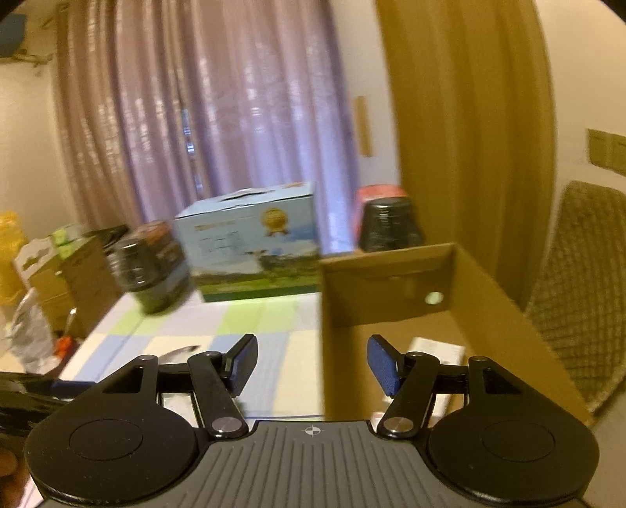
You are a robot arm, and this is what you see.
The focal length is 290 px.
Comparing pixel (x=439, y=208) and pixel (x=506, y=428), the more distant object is pixel (x=439, y=208).
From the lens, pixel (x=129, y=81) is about 112.0 cm away.
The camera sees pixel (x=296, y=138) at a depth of 132.1 cm.
